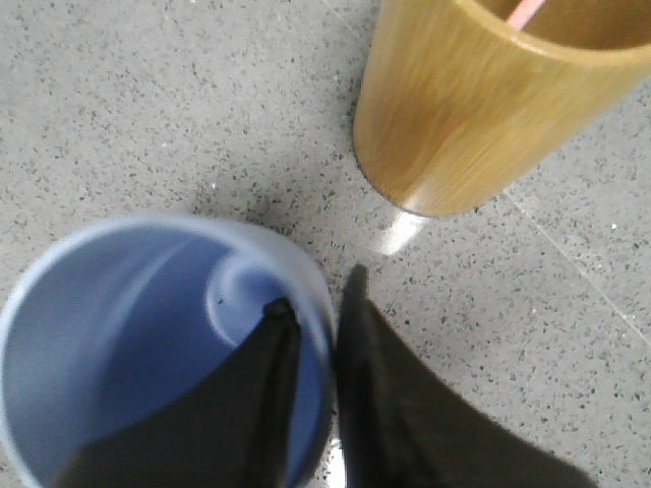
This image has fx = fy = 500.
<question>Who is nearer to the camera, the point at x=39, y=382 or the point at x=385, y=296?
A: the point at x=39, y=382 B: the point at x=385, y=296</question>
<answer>A</answer>
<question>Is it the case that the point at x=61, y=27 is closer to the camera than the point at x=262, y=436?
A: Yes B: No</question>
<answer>B</answer>
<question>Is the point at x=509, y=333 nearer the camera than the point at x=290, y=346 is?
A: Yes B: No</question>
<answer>B</answer>
